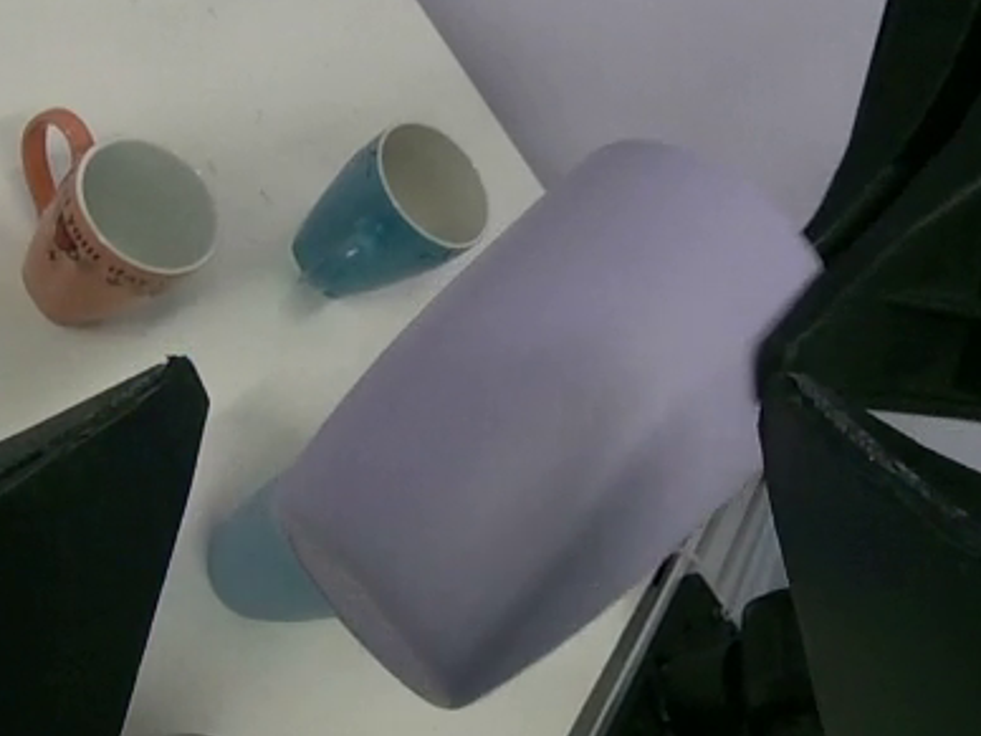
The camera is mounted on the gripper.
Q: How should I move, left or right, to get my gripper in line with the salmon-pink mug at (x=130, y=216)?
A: For the salmon-pink mug at (x=130, y=216), it's left.
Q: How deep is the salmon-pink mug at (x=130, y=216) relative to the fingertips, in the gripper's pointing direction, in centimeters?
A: 23.2 cm from the fingertips.
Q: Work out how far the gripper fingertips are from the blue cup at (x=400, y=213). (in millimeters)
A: The blue cup at (x=400, y=213) is 382 mm away.
